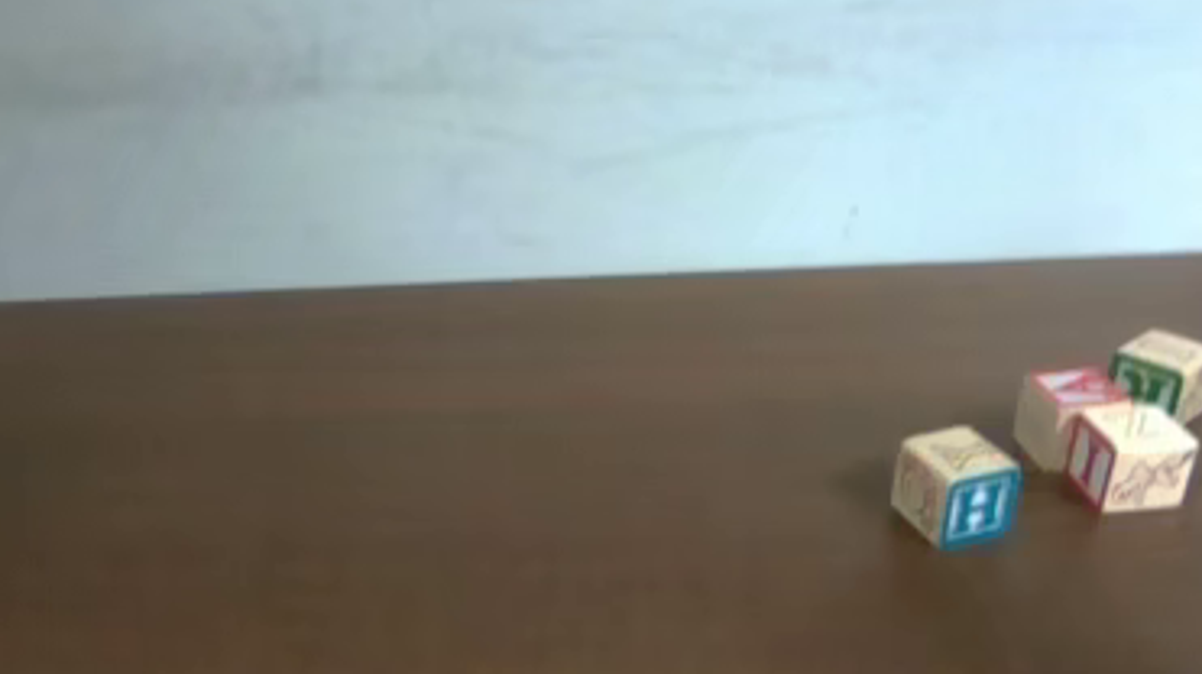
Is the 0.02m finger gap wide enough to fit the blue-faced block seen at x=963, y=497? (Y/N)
N

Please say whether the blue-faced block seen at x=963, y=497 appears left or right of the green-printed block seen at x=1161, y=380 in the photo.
left

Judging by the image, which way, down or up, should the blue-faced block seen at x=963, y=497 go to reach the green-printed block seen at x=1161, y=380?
up

